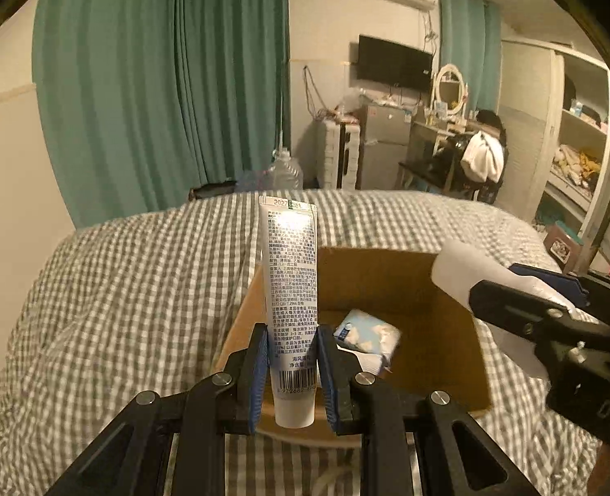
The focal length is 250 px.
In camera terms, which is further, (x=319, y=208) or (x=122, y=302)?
(x=319, y=208)

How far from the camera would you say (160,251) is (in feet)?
1.334

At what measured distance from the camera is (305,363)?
0.105m

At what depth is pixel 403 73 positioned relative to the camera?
1751 mm

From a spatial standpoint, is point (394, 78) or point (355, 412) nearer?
point (355, 412)

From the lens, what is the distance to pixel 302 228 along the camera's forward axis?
12.1cm

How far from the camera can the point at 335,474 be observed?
0.574 feet

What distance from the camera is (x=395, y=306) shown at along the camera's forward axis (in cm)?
31.3

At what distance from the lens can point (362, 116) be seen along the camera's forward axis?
1.740 metres

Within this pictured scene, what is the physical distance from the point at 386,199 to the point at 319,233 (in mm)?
191

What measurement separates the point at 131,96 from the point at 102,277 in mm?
1226

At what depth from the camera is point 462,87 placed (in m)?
1.769

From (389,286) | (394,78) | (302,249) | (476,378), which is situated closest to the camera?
(302,249)

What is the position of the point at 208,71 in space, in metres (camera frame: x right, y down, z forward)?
(-0.784, -1.521, 1.648)

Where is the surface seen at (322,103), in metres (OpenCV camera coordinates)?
(0.163, -1.255, 1.939)

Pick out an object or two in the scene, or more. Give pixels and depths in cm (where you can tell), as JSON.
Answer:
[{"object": "white toothpaste tube", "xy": [291, 282], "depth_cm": 11.2}, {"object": "open cardboard box", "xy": [461, 356], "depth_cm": 20.4}, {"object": "large water bottle", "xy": [286, 175]}, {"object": "small fridge", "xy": [383, 147], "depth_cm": 184.1}, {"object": "blue-and-white tissue pack", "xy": [366, 331], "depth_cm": 28.1}, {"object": "grey-and-white checked cover", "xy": [116, 295], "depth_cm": 32.0}]

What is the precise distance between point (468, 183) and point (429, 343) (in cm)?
133.4

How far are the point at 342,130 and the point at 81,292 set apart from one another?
180.0cm
